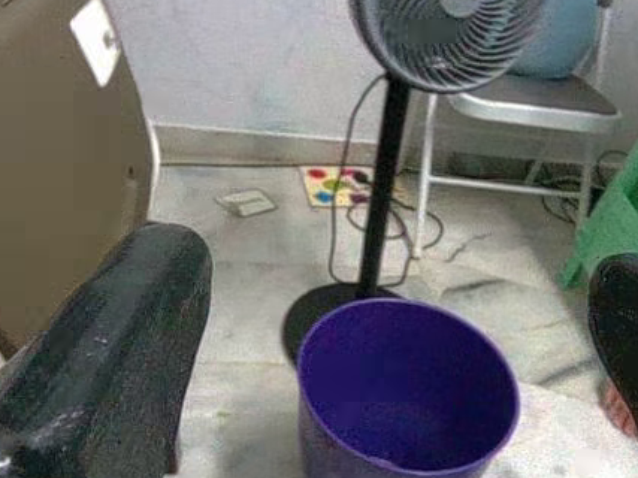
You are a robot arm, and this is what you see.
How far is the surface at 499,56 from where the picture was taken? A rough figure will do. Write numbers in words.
Seventy-seven centimetres
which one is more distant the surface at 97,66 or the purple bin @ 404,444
The purple bin @ 404,444
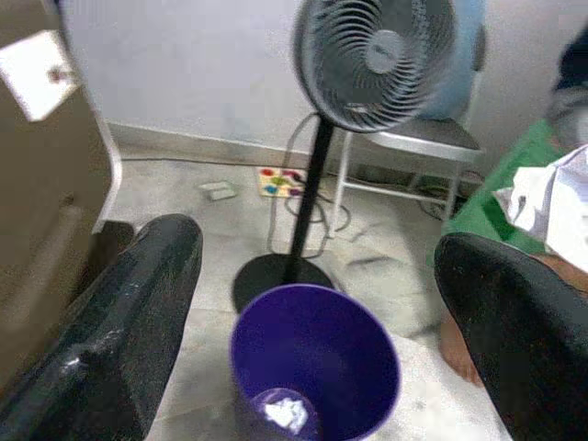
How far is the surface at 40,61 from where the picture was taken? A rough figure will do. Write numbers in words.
Thirty centimetres
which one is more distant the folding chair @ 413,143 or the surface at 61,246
The folding chair @ 413,143
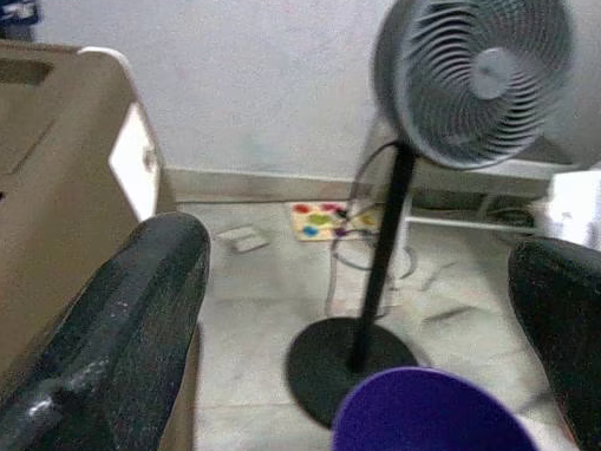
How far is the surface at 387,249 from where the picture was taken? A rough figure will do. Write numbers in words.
Eighty-two centimetres
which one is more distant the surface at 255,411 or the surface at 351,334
The surface at 351,334
